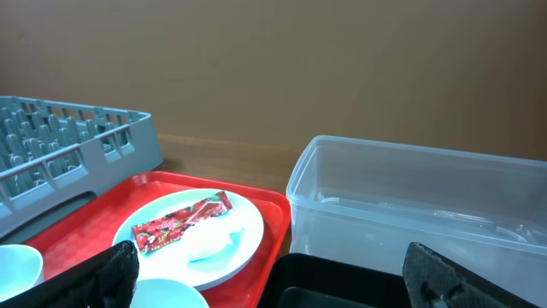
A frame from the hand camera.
Prompt: Robot self-check: advance 110mm in gripper direction; still short of the red snack wrapper? Format: JSON
Response: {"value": true}

Prompt: Quick one: lateral offset from the jaws to the red snack wrapper? [millimeters] Format: JSON Positive means right.
Response: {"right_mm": -150}

